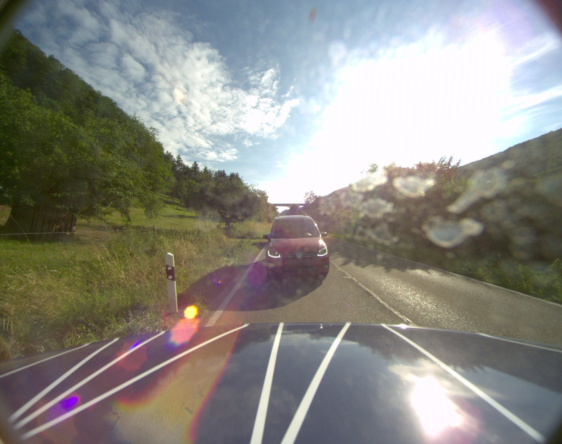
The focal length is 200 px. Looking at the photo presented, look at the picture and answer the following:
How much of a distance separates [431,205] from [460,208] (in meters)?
1.82

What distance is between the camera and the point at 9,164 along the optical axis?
253 inches

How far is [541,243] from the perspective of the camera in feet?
24.7

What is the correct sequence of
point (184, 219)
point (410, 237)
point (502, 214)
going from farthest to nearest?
point (184, 219) > point (410, 237) > point (502, 214)

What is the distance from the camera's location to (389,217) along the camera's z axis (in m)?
16.4

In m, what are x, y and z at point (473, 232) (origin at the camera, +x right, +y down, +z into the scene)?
(9.82, 0.40, 10.11)

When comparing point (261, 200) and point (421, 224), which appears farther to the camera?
point (261, 200)

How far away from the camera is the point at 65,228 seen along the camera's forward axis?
866 cm

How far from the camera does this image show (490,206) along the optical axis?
8888mm

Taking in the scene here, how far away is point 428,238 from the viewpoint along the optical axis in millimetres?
13076

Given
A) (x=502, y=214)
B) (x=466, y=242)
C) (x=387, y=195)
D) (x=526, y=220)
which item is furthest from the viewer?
(x=387, y=195)

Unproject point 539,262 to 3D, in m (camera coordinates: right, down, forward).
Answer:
(9.40, 1.38, 7.19)

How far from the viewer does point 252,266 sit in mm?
7756

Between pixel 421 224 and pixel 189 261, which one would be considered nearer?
pixel 189 261

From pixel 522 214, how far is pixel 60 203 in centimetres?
1894

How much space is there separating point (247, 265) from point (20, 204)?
812 cm

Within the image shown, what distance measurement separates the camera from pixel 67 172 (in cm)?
779

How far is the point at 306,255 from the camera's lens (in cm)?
507

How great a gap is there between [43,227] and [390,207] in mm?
21937

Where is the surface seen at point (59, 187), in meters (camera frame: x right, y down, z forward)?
(-9.09, -1.48, 8.04)

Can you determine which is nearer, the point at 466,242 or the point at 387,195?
the point at 466,242

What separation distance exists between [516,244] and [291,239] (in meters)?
9.38

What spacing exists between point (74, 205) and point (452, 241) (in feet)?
62.6
